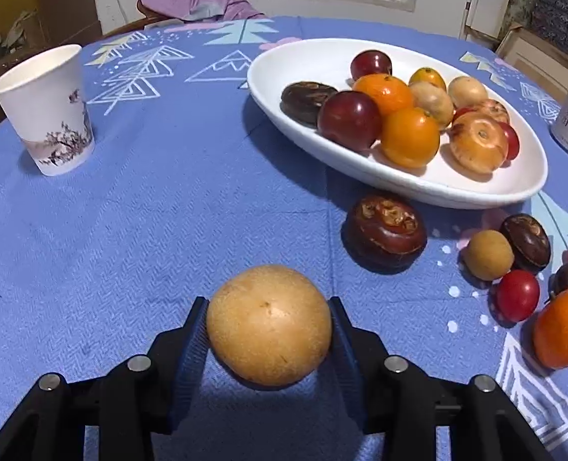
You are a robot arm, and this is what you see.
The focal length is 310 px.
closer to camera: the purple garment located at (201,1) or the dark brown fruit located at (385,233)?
It's the dark brown fruit.
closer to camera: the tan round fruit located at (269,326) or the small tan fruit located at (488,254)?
It's the tan round fruit.
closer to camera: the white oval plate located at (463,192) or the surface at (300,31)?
It's the white oval plate located at (463,192).
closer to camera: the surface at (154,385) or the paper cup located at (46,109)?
It's the surface at (154,385).
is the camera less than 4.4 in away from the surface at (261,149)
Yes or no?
No.
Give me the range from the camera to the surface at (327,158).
About 161 mm from the camera.
